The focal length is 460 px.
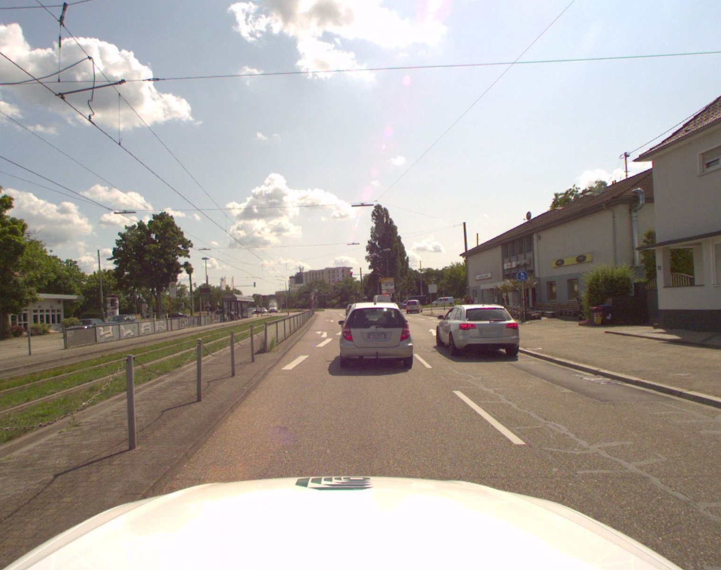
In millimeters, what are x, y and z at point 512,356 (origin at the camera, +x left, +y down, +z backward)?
(-4102, 1968, -12870)

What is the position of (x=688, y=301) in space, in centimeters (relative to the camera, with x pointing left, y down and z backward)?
(-1149, 61, -1711)

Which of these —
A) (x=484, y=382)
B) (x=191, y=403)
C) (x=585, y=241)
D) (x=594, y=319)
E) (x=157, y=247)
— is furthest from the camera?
(x=157, y=247)

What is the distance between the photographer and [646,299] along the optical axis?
21.9 m

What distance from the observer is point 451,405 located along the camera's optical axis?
6883 millimetres

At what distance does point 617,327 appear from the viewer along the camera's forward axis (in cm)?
1974

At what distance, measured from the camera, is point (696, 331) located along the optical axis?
16.0 metres

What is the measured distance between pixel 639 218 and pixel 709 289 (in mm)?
12864

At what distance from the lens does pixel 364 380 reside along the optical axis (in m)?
9.08

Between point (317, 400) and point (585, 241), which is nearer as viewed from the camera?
point (317, 400)

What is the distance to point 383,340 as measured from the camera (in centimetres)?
1042

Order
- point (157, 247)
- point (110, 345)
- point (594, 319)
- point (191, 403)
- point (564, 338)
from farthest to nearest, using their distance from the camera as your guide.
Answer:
point (157, 247)
point (594, 319)
point (110, 345)
point (564, 338)
point (191, 403)

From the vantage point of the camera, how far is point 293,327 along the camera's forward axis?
23.3 metres

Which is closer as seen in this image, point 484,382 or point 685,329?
point 484,382

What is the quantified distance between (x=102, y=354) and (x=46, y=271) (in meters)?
23.5

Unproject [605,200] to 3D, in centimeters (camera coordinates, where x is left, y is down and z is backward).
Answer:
(-1426, -482, -2832)

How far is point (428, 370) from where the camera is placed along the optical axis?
1038 cm

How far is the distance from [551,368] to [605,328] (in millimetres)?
10370

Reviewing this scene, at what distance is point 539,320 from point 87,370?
76.3ft

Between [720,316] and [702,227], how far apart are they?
3002mm

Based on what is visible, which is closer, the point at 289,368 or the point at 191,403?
the point at 191,403

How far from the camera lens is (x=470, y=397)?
24.4 feet

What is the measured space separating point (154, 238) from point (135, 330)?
3225 cm
